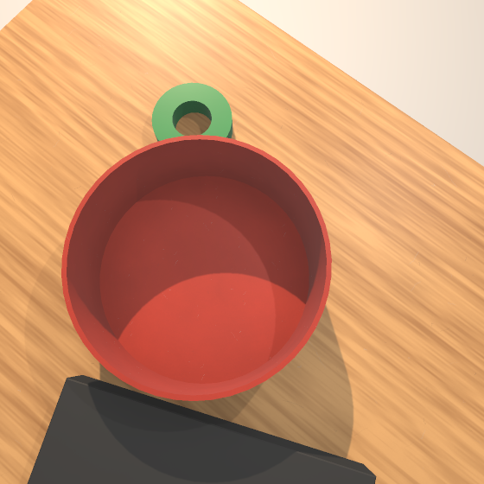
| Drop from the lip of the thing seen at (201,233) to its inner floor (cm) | 6.2 |
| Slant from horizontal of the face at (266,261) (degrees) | 0 |
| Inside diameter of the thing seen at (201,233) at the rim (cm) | 16.6 |
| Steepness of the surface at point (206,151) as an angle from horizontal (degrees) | 89 |
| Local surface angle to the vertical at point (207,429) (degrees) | 89 |
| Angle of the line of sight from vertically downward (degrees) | 13 |
